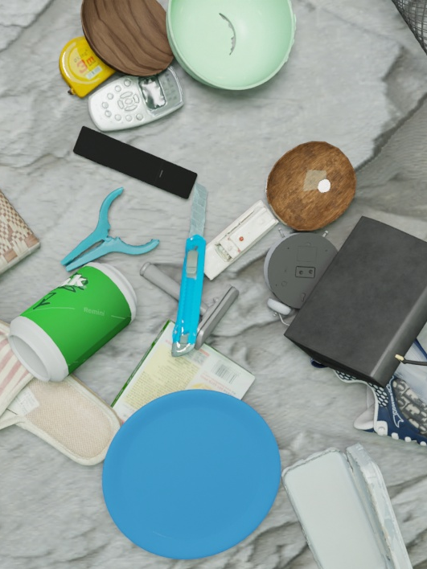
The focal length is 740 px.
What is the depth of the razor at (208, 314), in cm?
90.5
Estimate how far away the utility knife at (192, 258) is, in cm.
88.1
